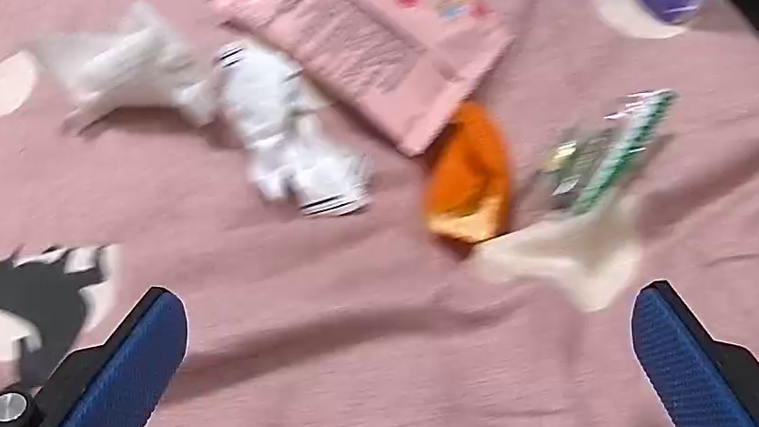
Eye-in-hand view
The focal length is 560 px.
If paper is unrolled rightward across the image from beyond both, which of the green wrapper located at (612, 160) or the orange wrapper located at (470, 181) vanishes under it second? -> the green wrapper
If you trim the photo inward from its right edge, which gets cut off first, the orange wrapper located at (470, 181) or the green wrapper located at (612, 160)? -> the green wrapper
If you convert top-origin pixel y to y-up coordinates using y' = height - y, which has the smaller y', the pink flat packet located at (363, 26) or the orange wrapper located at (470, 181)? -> the orange wrapper
